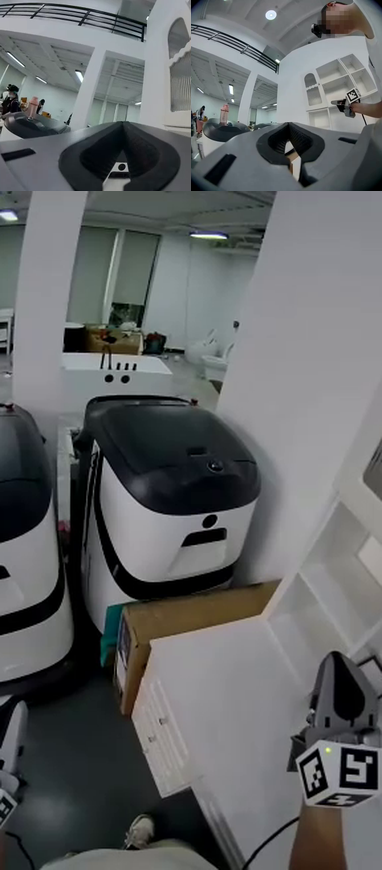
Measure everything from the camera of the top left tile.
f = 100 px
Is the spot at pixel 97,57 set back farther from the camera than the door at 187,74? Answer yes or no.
yes

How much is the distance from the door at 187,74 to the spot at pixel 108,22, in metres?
2.476

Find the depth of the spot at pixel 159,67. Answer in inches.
39.7

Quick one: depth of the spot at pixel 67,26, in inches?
72.1

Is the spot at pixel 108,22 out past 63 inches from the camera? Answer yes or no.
yes

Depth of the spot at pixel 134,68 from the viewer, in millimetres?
2437

